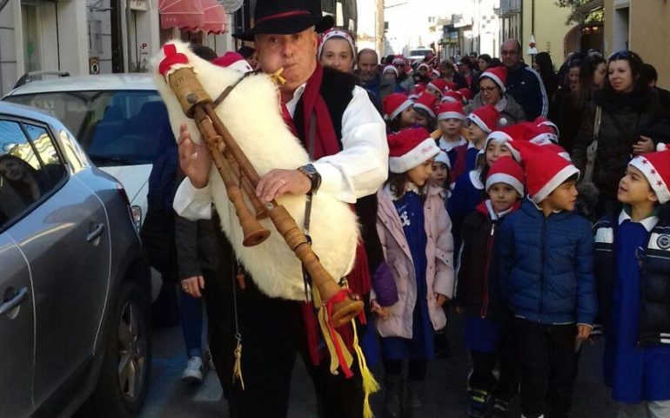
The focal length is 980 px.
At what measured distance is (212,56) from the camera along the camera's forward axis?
14.8 ft

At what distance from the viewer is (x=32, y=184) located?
170 inches

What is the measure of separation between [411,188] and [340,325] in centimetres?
258

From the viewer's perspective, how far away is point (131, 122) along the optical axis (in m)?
7.71

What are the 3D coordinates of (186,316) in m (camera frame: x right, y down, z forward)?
(-0.87, 0.63, 5.77)

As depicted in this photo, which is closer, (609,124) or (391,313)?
(391,313)

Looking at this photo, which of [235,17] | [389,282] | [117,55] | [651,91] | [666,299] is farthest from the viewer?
[235,17]

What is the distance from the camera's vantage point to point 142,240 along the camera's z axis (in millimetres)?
5430

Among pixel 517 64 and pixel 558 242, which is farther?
pixel 517 64

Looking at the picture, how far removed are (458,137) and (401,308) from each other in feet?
10.7

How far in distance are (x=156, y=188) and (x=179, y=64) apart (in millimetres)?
2328

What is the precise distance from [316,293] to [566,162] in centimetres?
258

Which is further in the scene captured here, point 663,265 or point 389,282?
point 663,265

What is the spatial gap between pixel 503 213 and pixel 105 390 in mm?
2308

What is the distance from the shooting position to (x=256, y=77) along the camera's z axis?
3018mm

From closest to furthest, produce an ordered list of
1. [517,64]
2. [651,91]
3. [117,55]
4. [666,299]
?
[666,299], [651,91], [517,64], [117,55]

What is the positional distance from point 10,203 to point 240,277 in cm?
135

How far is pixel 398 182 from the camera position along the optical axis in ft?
17.3

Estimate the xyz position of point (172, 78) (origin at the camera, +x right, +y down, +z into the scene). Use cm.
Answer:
(-49, -39, 297)

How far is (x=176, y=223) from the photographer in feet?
16.7

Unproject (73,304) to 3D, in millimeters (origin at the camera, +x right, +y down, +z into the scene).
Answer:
(-1107, 403, 4168)

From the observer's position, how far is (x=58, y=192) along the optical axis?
4562mm

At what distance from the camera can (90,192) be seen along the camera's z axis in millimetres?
4926
